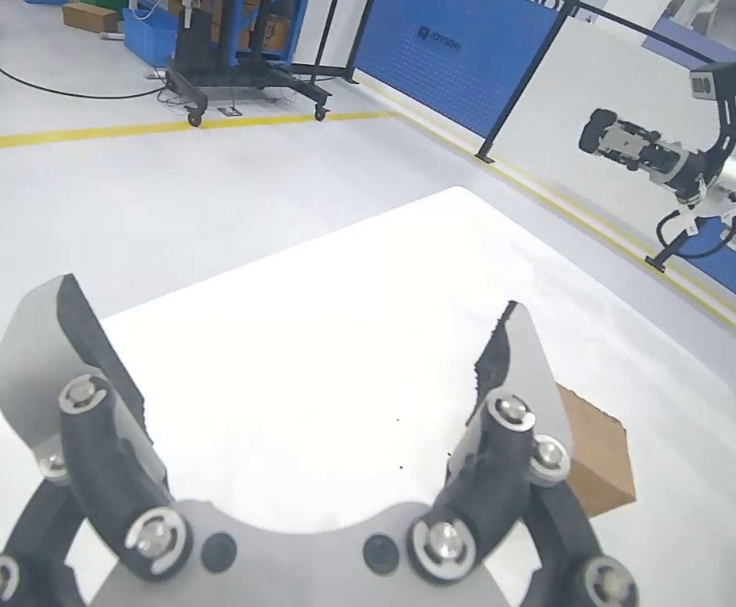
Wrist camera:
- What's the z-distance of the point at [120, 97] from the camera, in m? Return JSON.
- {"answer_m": 1.727}
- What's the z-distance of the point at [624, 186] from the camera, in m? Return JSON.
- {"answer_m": 2.751}
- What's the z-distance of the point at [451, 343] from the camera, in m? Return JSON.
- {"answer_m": 0.457}
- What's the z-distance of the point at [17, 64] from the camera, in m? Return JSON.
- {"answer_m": 1.582}
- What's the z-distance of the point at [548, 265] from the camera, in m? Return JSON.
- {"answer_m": 0.714}
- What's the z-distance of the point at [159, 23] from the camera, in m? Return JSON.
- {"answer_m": 2.211}
